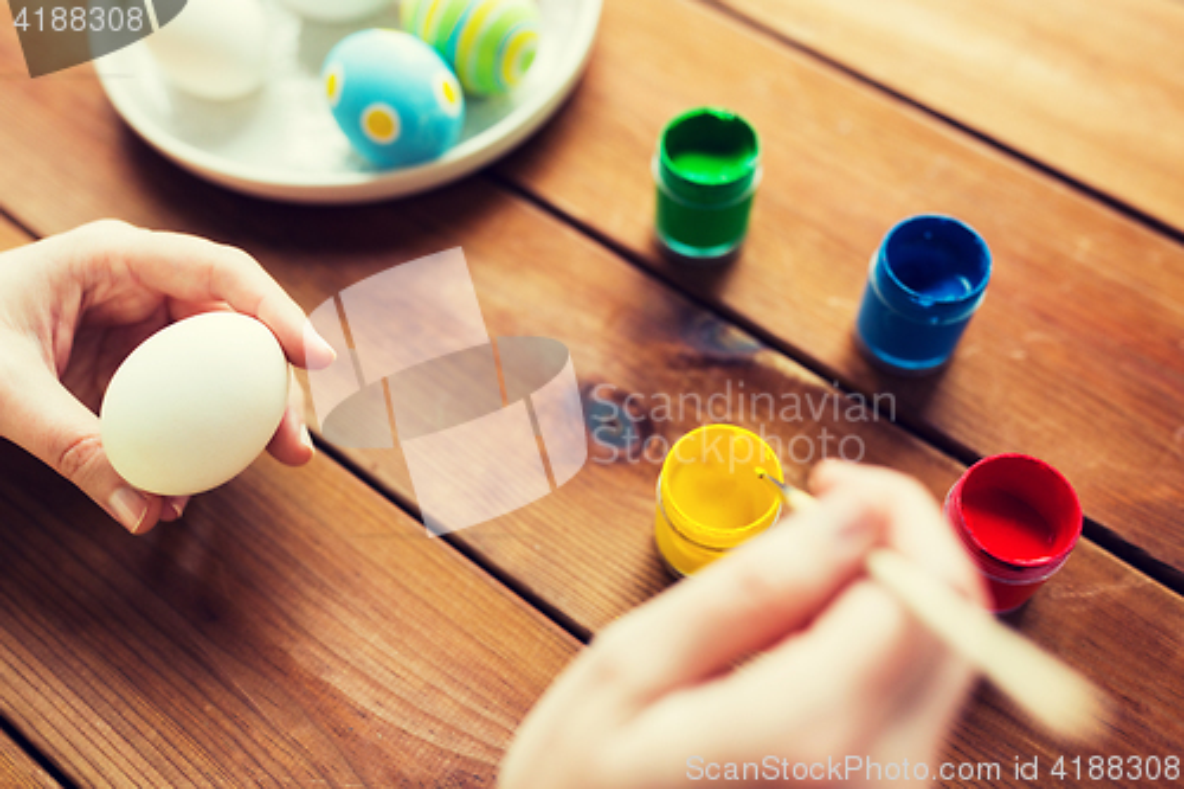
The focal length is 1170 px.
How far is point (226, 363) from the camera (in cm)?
28.9
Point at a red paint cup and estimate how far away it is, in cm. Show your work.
Pixel: (1014, 524)
Endpoints: (1005, 456), (1026, 600)
Size in the image = sqrt((1026 - 1005)^2 + (600 - 456)^2) = 146 px
Physical size ≈ 3.8 cm
Depth = focal length * physical size / size in the image = 1170 * 3.8 / 146 = 30.5 cm
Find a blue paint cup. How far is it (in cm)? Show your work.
Pixel: (922, 292)
Endpoints: (886, 368), (955, 219)
Size in the image = sqrt((955 - 886)^2 + (368 - 219)^2) = 164 px
Physical size ≈ 4.8 cm
Depth = focal length * physical size / size in the image = 1170 * 4.8 / 164 = 34.2 cm
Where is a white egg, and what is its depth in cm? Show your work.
Pixel: (195, 403)
Endpoints: (117, 470), (273, 335)
Size in the image = sqrt((273 - 117)^2 + (470 - 335)^2) = 206 px
Physical size ≈ 5.1 cm
Depth = focal length * physical size / size in the image = 1170 * 5.1 / 206 = 29.0 cm
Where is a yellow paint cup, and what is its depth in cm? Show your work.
Pixel: (713, 496)
Endpoints: (671, 569), (749, 432)
Size in the image = sqrt((749 - 671)^2 + (569 - 432)^2) = 158 px
Physical size ≈ 4.3 cm
Depth = focal length * physical size / size in the image = 1170 * 4.3 / 158 = 31.8 cm
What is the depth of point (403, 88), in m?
0.355
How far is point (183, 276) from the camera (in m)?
0.320
